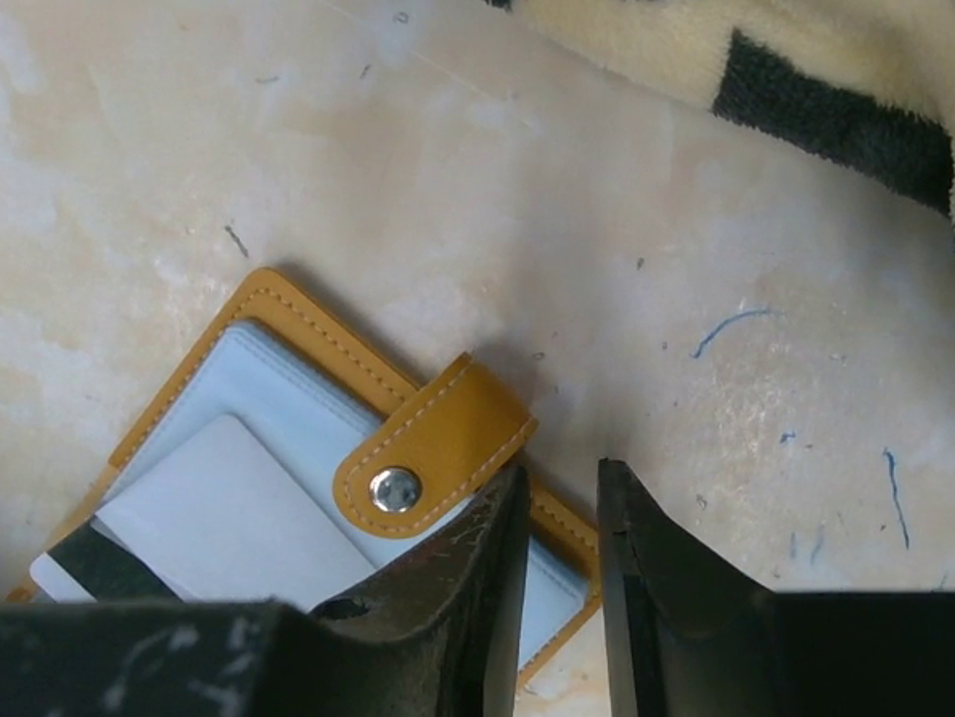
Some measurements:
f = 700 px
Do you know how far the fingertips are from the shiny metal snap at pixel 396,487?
3.5 cm
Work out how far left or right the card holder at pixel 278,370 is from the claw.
left 5.8 cm
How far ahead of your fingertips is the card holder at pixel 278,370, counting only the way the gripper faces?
1.1 cm
